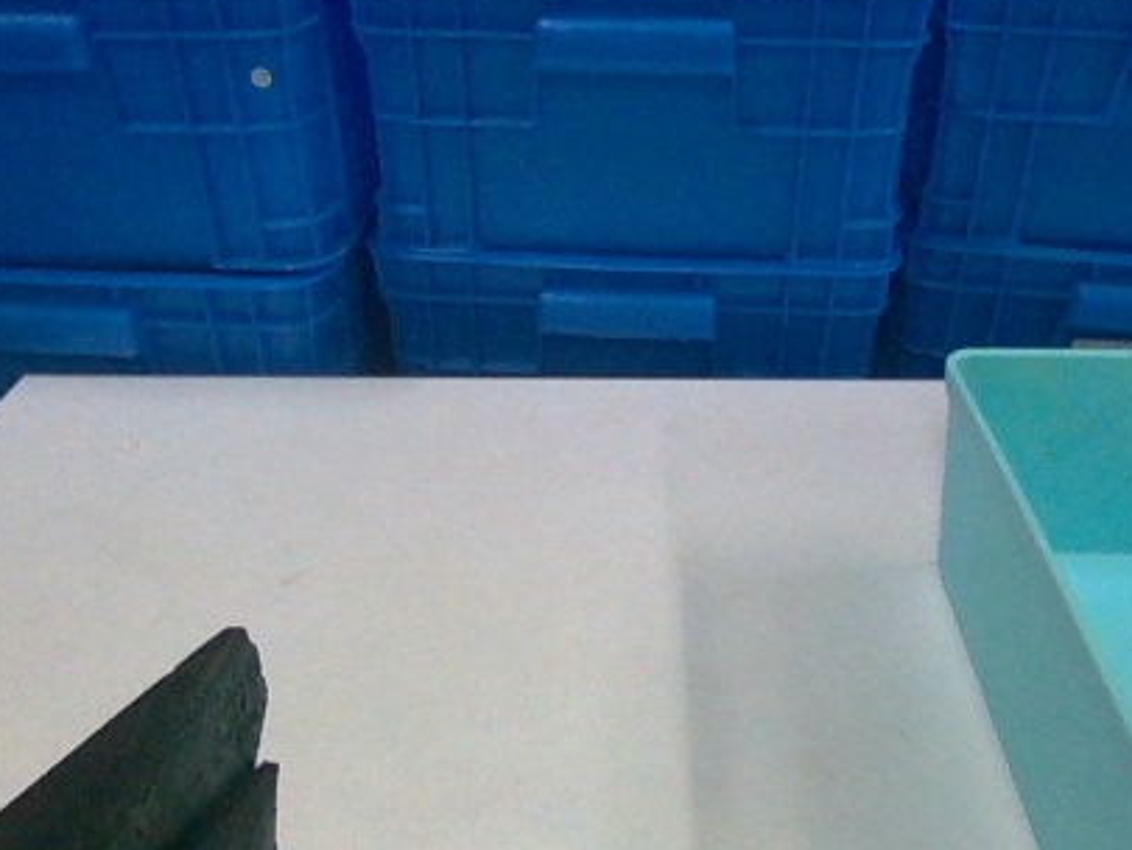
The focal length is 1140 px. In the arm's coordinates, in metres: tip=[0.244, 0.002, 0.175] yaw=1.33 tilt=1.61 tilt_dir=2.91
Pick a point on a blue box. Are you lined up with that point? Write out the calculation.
Blue box: pixel (1027, 532)
Spot straight below the gripper: below the picture
Gap right in the picture ≈ 0.115 m
Gap up in the picture ≈ 0.217 m
Picture right, in the arm's axes = (cos(yaw), sin(yaw)) = (cos(1.33), sin(1.33)) = (0.238, 0.971)
Picture up, in the arm's axes = (-sin(yaw), cos(yaw)) = (-0.971, 0.238)
Move = gap right × picture right + gap up × picture up = 0.115 × (0.238, 0.971) + 0.217 × (-0.971, 0.238) = (-0.183, 0.163) m
Target = tip + move = (0.244, 0.002) + (-0.183, 0.163) = (0.061, 0.165) m
Length of the move = √((-0.183)² + 0.163²) = 0.245 m
Lined up (within 0.02 m)? 0.245 ≥ 0.02, so no
